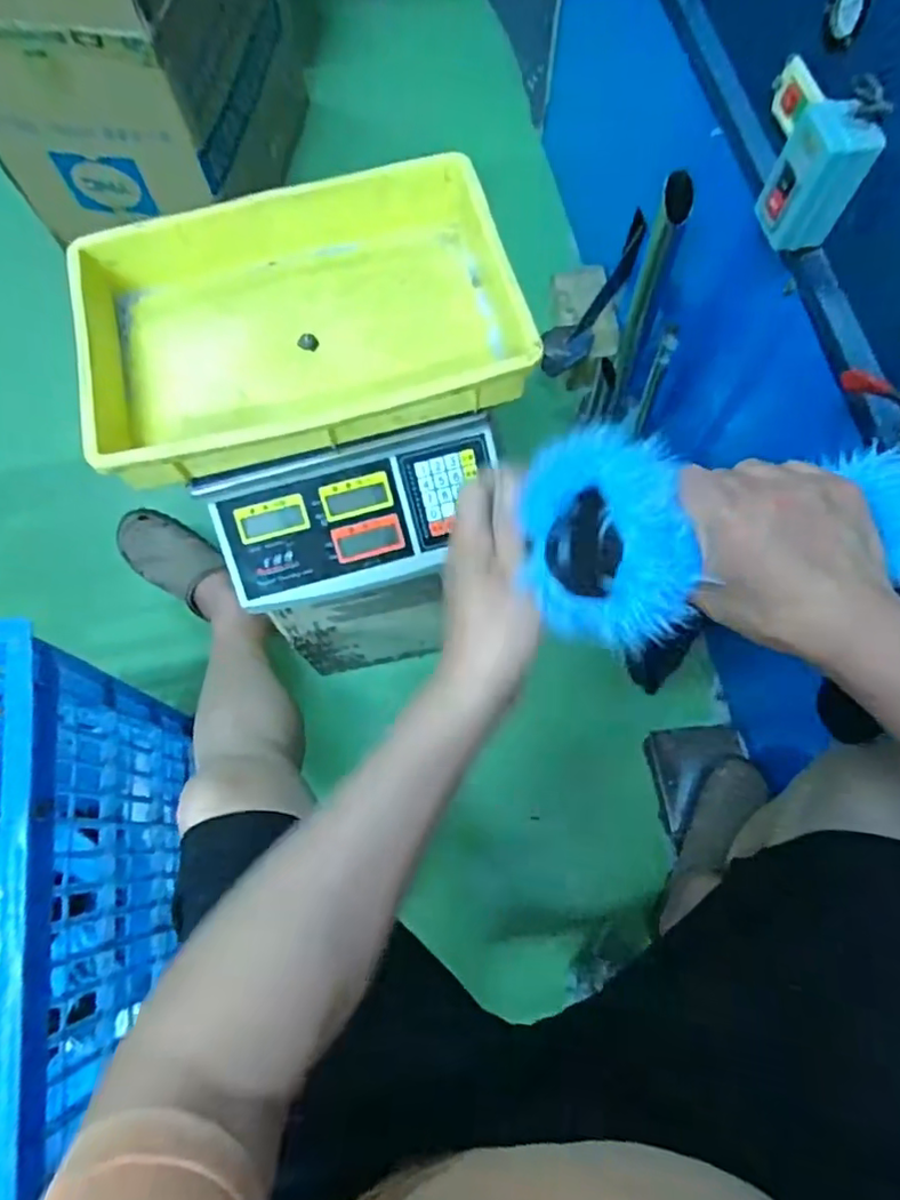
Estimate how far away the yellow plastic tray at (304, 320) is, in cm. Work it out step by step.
Edges: (78, 386), (519, 282)
Real size ≈ 39.6 cm
Size in the image = √((519 − 78)² + (386 − 282)²) = 453 px
Focal length ≈ 660 px
Depth = focal length × real size ÷ size in the image = 660 × 39.6 ÷ 453 = 57.7 cm
